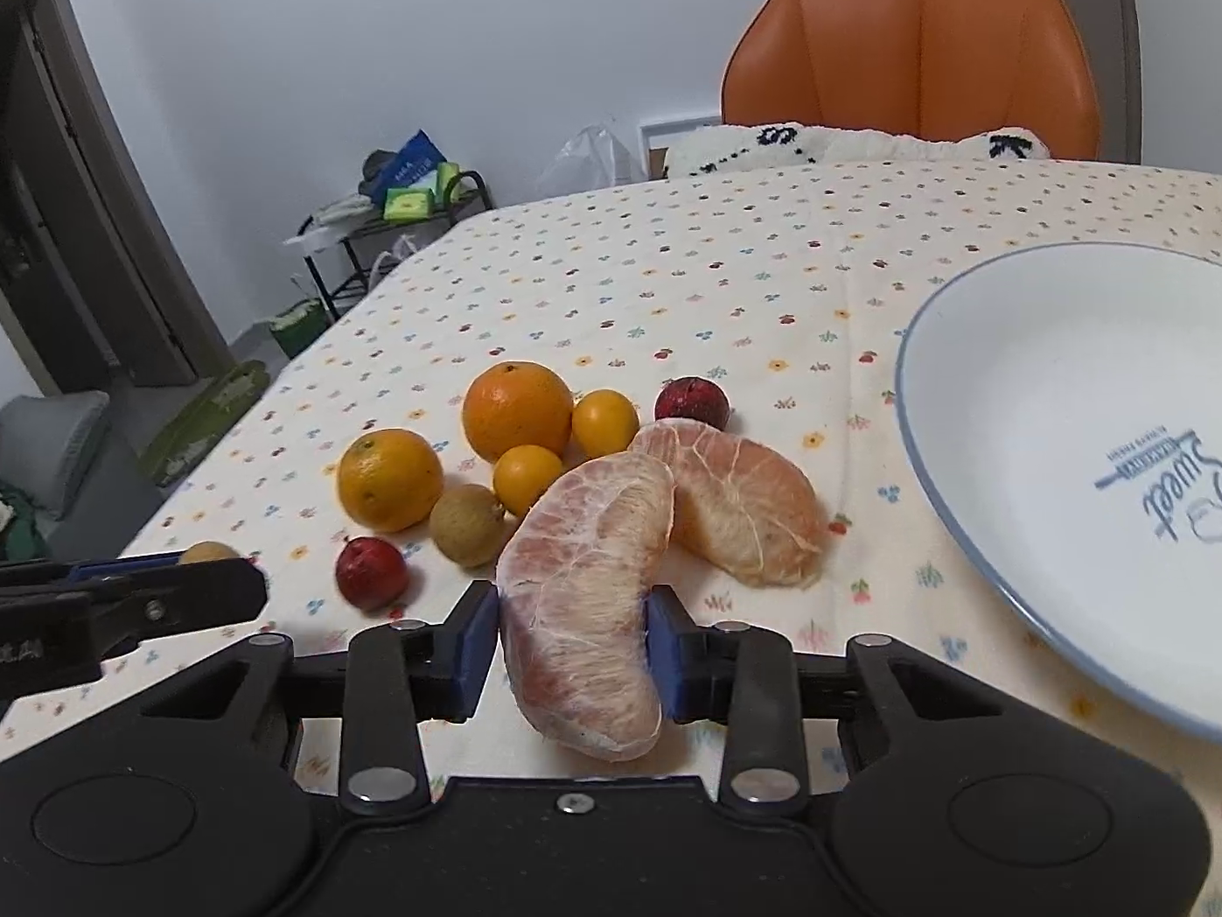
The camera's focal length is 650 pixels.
If the robot picked up the pomelo segment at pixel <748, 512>, would it need to carry it left or right to reach the white plate at pixel <1078, 389>?
Answer: right
which way does the white plate at pixel <1078, 389> need to move to get to the dark red fruit at pixel <689, 397>? left or right?
Answer: left
The gripper's maximum opening is 5.6 cm. Is the pomelo segment narrow enough to go between the fingers?
Answer: Yep.
